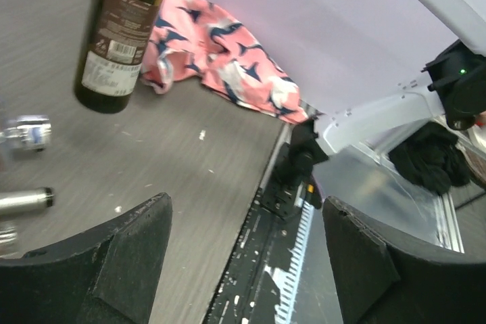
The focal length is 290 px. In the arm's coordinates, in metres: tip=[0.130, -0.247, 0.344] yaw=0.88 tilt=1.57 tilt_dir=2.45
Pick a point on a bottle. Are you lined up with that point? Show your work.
Bottle: at (122, 17)
Where the gripper would land if it went straight down: (145, 323)
Gap right in the picture ~ -0.121 m
Gap up in the picture ~ 0.256 m
Picture right, in the arm's axes = (cos(yaw), sin(yaw)) = (cos(0.88), sin(0.88)) = (0.637, 0.771)
Picture up, in the arm's axes = (-sin(yaw), cos(yaw)) = (-0.771, 0.637)
Move = gap right * picture right + gap up * picture up = -0.121 * (0.637, 0.771) + 0.256 * (-0.771, 0.637) = (-0.274, 0.070) m
Target = tip + move = (0.130, -0.247) + (-0.274, 0.070) = (-0.144, -0.177) m
Distance to move = sqrt((-0.274)**2 + 0.070**2) = 0.283 m
Lined up (within 0.02 m)? 0.283 >= 0.02, so no
